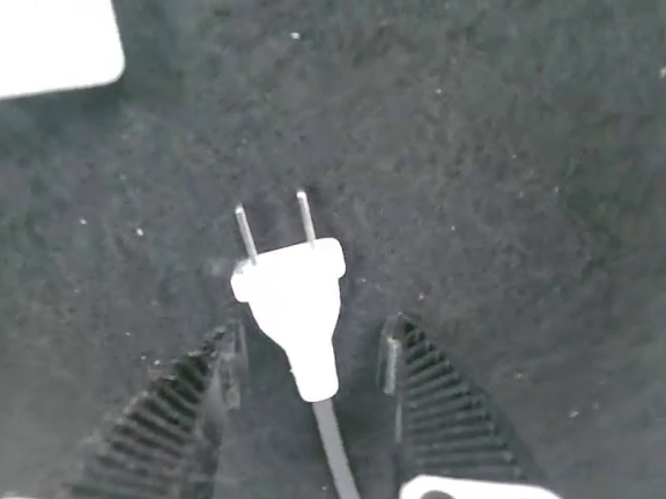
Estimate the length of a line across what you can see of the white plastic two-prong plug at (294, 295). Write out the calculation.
Real size ≈ 2.4 cm
Edge pixels: (234, 292), (339, 298)
Apparent size = √((339 - 234)² + (298 - 292)²) = 105 px
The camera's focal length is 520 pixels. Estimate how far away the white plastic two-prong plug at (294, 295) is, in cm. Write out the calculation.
Distance from the camera = focal length · real size / apparent size = 520 · 2.4 / 105 = 11.9 cm
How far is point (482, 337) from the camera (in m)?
0.129
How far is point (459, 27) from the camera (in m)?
0.102
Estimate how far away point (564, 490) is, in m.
0.152
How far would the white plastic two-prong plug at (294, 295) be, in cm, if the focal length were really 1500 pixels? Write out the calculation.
Distance from the camera = focal length · real size / apparent size = 1500 · 2.4 / 105 = 34.3 cm
